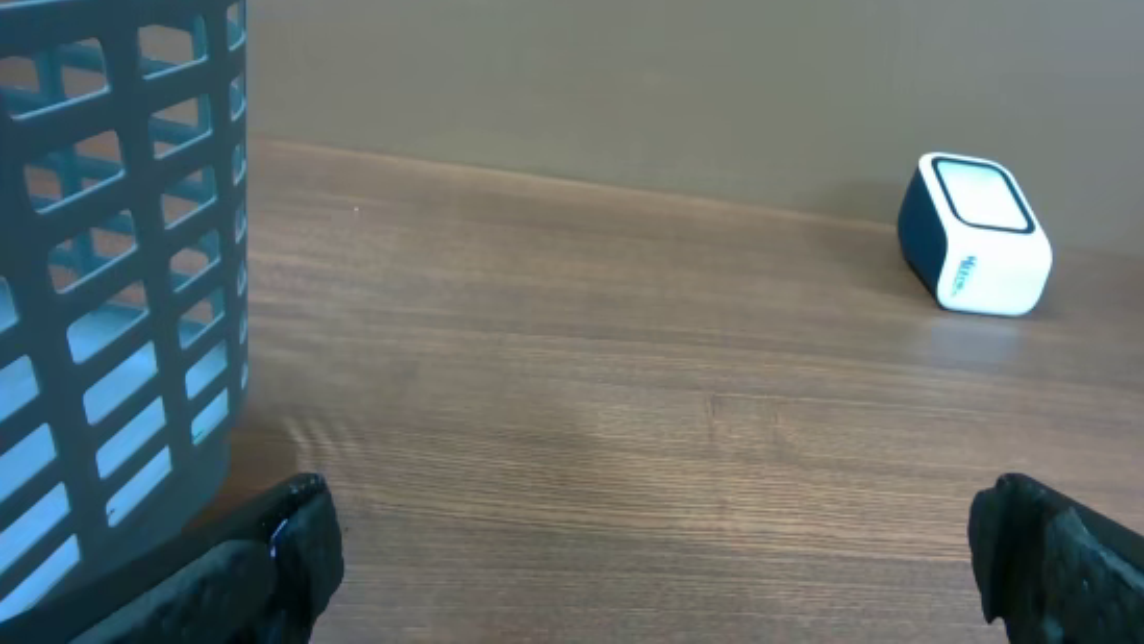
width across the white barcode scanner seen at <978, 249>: 116 mm.
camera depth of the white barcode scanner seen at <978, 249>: 507 mm.
